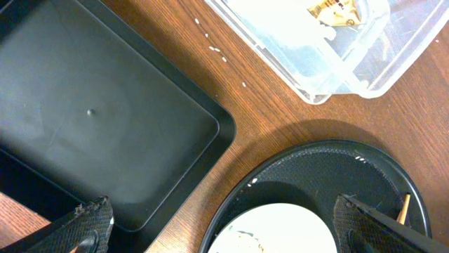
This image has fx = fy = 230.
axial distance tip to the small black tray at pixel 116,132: 15.4 cm
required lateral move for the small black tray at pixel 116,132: left
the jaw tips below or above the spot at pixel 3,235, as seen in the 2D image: above
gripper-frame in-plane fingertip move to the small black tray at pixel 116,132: left by 12.2 cm; down by 4.5 cm
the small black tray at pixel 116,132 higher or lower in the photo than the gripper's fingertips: higher
